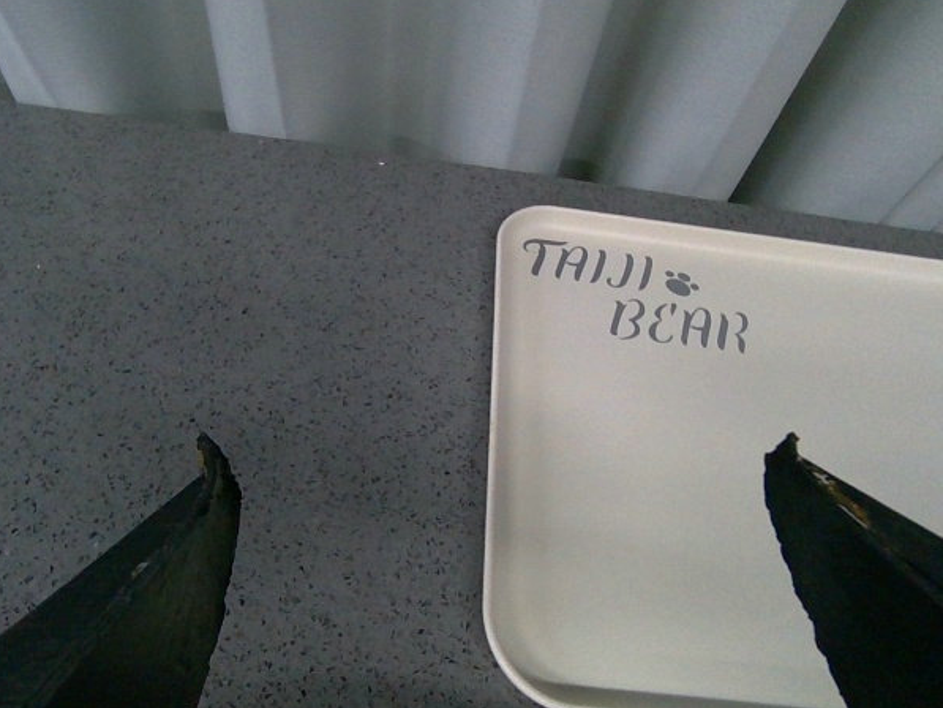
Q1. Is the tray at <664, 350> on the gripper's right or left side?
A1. right

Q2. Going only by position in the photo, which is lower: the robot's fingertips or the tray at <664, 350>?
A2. the robot's fingertips

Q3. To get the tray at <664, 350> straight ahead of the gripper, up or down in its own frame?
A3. down

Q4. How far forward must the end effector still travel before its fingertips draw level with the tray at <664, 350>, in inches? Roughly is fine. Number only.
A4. 9

